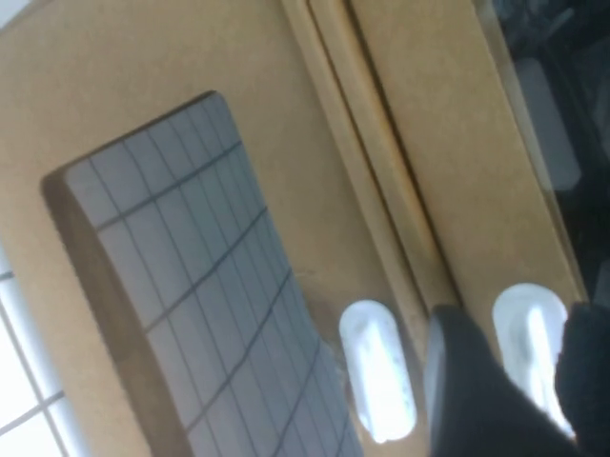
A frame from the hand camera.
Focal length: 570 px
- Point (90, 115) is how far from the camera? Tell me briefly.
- 0.176 m or so.
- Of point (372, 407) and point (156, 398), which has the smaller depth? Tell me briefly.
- Should be point (372, 407).
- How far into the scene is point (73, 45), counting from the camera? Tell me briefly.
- 0.172 m.
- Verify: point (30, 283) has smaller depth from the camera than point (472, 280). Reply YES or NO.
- NO
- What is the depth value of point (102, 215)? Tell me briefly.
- 0.192 m or so.
